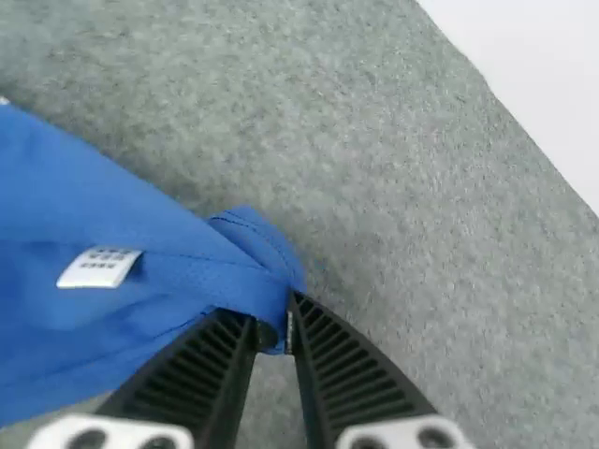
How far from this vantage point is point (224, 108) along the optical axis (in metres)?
0.260

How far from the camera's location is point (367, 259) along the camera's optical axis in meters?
0.290

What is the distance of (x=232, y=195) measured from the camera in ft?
0.838

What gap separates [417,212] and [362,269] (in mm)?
66

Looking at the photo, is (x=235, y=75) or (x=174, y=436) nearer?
(x=174, y=436)

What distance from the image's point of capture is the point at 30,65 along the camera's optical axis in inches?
8.58

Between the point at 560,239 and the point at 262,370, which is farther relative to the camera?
the point at 560,239

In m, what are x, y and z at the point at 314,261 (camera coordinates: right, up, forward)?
(0.004, -0.024, 0.273)

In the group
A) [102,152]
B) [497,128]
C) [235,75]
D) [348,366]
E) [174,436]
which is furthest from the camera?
[497,128]

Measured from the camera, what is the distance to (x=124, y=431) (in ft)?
0.233

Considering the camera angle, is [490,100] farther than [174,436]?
Yes

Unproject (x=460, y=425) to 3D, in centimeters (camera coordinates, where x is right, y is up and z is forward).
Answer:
(10.9, -14.3, 30.4)

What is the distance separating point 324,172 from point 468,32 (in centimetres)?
19.9

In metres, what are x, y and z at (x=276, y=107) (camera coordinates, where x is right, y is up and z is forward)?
(-0.021, 0.077, 0.276)

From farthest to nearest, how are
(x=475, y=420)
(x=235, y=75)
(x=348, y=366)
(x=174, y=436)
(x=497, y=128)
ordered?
1. (x=497, y=128)
2. (x=475, y=420)
3. (x=235, y=75)
4. (x=348, y=366)
5. (x=174, y=436)

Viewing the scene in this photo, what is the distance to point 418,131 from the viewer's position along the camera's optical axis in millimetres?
326

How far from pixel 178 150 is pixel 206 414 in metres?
0.190

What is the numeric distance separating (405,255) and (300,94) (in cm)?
13.5

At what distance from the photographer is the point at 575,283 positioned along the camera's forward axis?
0.379 m

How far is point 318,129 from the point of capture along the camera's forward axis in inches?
11.32

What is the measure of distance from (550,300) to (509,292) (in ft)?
0.164

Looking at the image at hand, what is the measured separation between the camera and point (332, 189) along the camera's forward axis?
0.286 meters

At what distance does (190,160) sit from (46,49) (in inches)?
3.62
